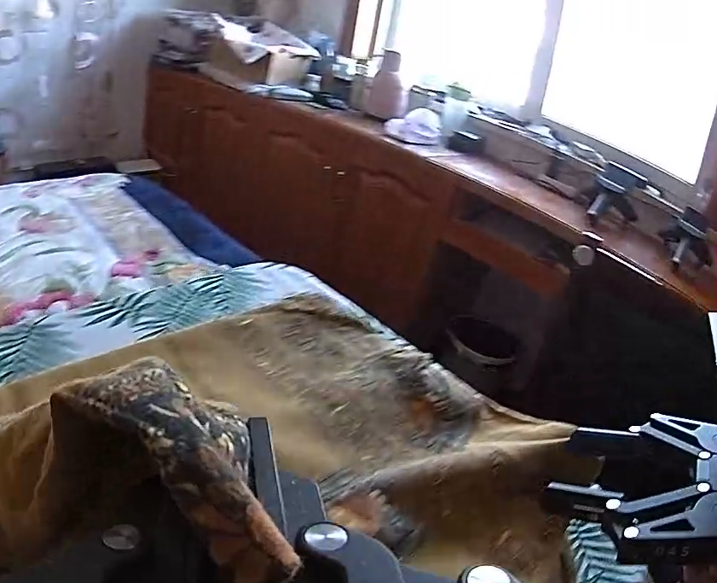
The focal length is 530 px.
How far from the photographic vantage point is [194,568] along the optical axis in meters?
0.068

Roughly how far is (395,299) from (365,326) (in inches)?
41.06

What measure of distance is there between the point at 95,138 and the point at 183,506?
207.3 centimetres

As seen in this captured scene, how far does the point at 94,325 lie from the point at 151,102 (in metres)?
1.779

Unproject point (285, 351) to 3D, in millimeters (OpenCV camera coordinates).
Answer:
(-57, 46, 407)

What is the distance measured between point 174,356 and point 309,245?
1268 millimetres

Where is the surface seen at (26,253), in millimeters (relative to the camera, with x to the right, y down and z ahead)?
(-643, -82, 888)

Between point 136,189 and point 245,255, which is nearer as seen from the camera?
point 245,255

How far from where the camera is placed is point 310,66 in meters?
1.695

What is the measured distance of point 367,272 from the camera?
152.7cm

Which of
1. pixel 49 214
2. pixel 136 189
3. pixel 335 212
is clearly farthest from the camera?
pixel 335 212

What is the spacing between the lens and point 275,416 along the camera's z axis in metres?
0.340

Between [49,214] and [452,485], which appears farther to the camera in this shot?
[49,214]

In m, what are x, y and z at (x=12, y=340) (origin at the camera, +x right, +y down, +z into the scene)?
(-0.255, 0.036, 0.331)

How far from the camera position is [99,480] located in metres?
0.087

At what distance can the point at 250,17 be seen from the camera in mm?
1825

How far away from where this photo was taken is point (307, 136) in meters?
1.508

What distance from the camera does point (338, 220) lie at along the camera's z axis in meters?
1.533

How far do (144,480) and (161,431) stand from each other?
0.016 meters

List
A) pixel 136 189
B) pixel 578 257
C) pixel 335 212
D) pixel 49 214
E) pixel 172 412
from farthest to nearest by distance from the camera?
1. pixel 335 212
2. pixel 136 189
3. pixel 49 214
4. pixel 578 257
5. pixel 172 412

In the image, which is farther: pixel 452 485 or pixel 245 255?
pixel 245 255

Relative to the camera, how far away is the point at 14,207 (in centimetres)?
103.6

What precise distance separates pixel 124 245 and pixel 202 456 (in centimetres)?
105.6
